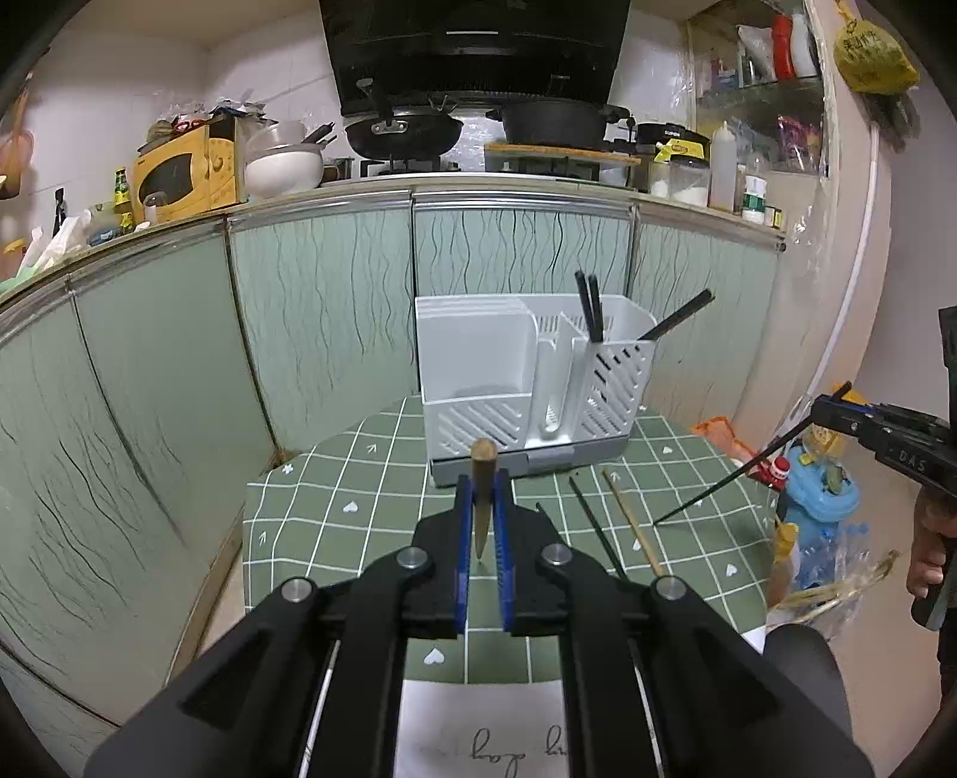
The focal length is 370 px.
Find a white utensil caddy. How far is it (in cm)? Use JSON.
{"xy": [509, 368], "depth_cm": 35.1}
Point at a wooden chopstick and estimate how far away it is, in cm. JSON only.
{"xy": [639, 536], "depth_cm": 32.9}
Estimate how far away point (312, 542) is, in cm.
31.6
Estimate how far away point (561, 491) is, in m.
0.39
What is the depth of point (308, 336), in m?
0.79
